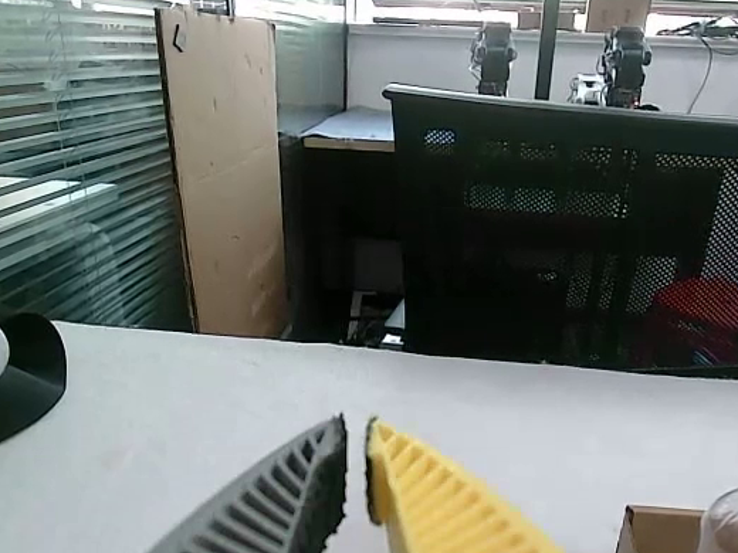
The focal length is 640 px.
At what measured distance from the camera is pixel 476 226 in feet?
2.16

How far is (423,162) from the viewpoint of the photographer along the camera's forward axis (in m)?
0.64

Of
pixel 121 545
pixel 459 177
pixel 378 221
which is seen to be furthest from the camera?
pixel 378 221

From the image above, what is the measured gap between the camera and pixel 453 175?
0.64 meters

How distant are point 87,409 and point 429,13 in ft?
5.65

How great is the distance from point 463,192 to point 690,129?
21.4 centimetres

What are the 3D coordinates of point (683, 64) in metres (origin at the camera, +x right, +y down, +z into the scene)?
(0.878, -0.592, 1.791)

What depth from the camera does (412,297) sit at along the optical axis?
702 millimetres

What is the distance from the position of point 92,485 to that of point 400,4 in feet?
5.87

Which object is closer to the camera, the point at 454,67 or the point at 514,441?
the point at 514,441

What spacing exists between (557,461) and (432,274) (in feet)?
1.11

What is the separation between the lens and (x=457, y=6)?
183.9 cm

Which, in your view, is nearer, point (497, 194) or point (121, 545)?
point (121, 545)

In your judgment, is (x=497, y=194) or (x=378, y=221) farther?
(x=378, y=221)

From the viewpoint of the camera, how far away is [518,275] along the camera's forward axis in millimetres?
672

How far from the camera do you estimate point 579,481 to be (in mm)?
356

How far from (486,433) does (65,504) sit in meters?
0.23

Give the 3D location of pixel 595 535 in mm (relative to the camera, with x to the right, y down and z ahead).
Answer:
(115, 132, 322)

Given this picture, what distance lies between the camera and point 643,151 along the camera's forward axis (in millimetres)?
601

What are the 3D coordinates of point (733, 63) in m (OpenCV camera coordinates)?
(1.000, -0.587, 1.757)

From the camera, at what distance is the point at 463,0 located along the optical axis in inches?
72.20

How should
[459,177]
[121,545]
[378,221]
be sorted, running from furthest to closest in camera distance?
[378,221]
[459,177]
[121,545]

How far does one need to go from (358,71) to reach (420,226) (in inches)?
52.09
